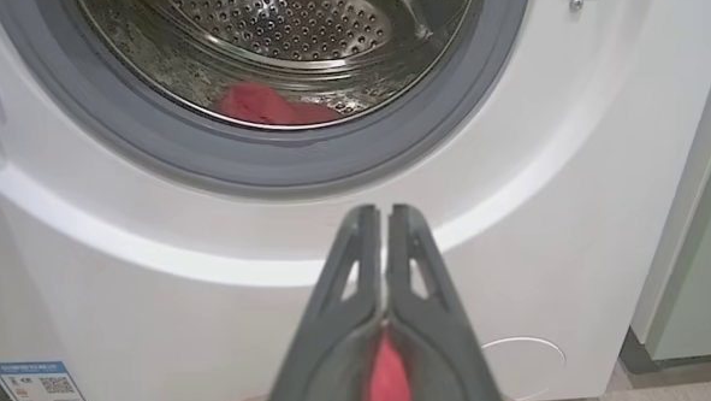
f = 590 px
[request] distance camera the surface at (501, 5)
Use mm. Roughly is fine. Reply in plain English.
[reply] About 358 mm.
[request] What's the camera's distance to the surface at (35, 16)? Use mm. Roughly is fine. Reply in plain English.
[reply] Roughly 363 mm.
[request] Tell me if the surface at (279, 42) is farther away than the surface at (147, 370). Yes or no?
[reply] yes
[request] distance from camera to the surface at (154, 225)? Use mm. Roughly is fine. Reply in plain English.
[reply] Depth: 479 mm.
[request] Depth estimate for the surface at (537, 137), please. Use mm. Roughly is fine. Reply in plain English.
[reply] About 421 mm.
